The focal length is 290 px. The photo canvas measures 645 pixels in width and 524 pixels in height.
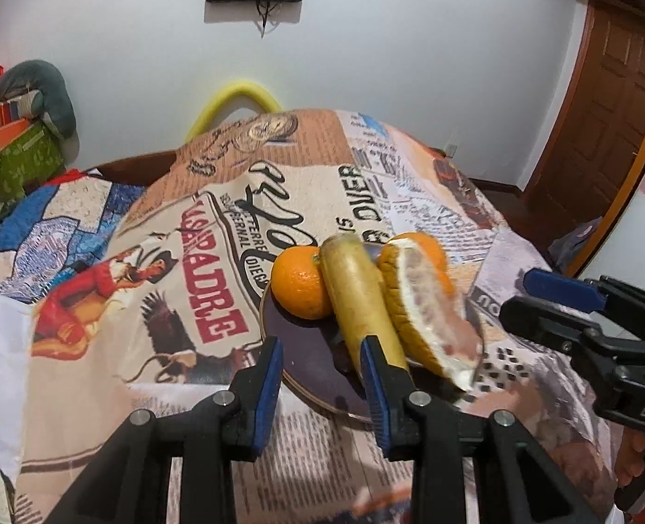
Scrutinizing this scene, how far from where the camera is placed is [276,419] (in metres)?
0.17

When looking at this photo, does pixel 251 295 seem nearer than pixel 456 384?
No

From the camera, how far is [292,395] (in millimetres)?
181

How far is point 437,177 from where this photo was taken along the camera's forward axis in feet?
1.73

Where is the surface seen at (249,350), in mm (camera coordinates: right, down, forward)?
(-54, 64, 196)

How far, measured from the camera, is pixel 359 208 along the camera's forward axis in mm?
378

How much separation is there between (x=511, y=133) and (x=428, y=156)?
1647mm

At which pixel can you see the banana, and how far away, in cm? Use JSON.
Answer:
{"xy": [362, 307], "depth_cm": 17.5}

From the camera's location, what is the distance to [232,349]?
19.3cm

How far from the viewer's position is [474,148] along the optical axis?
1628 millimetres

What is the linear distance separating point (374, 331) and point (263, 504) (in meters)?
0.13

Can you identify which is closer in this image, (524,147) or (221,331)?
(221,331)

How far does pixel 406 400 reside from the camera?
2.94 inches

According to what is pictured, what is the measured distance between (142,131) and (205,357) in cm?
138.4

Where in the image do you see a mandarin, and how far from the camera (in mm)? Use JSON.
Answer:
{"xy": [300, 281], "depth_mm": 210}

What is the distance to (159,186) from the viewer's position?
44.4 centimetres

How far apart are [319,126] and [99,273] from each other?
44.3 centimetres

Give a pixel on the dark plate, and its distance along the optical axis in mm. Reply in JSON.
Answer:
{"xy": [303, 371], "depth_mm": 186}

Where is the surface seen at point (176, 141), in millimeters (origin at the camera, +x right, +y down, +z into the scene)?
(-713, -597, 1182)
